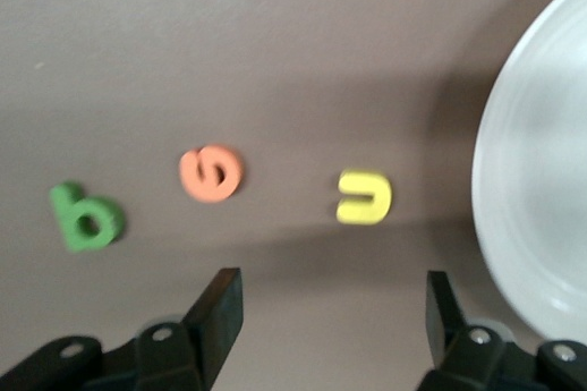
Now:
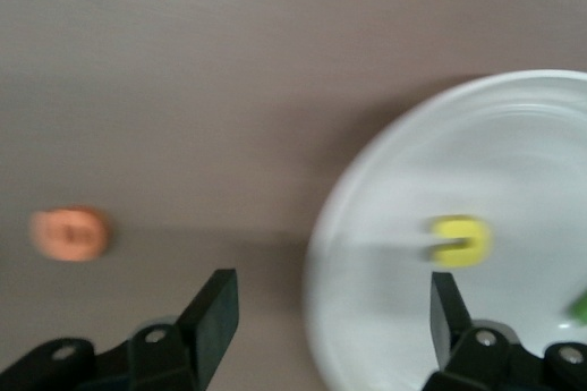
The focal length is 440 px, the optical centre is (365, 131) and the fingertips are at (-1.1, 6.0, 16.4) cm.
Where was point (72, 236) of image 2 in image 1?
[203, 173]
